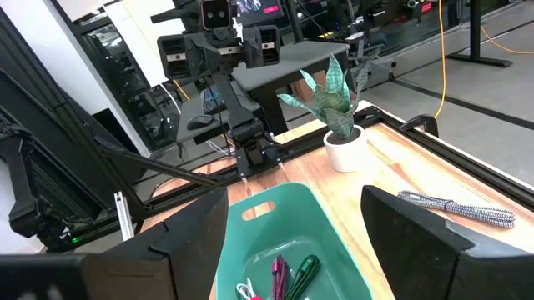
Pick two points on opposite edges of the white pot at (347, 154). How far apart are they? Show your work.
Physical size ≈ 8.7 cm
Edge pixels: (328, 154), (366, 145)
Size in pixels = √((366 − 328)² + (154 − 145)²) = 39 px
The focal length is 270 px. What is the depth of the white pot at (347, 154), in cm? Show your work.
Depth = focal length × physical size ÷ size in pixels = 270 × 8.7 ÷ 39 = 60.2 cm
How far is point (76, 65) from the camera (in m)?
2.93
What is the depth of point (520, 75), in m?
2.31
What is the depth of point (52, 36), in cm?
278.1
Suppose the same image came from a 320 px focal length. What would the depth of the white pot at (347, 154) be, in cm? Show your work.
Depth = focal length × physical size ÷ size in pixels = 320 × 8.7 ÷ 39 = 71.4 cm
